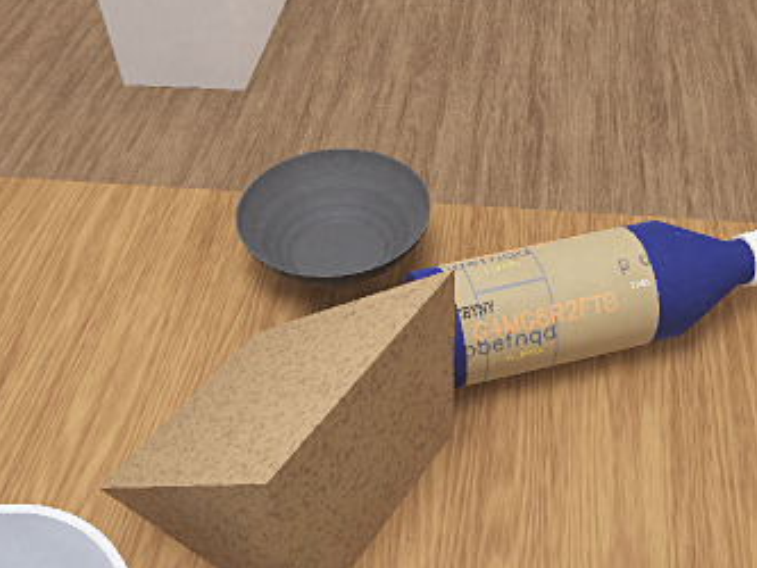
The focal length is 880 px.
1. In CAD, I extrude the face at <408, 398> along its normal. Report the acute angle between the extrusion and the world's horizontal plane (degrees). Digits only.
0
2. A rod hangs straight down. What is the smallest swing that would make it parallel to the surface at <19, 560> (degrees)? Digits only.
2
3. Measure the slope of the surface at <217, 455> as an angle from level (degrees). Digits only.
42
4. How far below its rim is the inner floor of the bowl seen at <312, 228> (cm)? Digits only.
3.7
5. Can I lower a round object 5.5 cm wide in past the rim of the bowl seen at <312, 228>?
Yes
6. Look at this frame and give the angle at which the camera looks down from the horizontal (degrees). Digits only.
45
